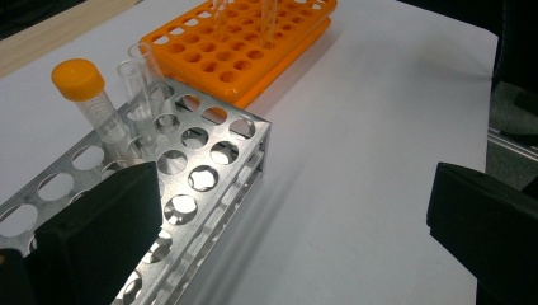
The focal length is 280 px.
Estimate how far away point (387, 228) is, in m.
0.245
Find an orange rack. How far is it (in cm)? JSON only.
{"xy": [222, 64], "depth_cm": 27.2}
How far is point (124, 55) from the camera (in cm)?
33.8
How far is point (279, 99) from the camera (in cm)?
32.0
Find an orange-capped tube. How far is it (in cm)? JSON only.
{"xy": [75, 75], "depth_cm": 13.7}
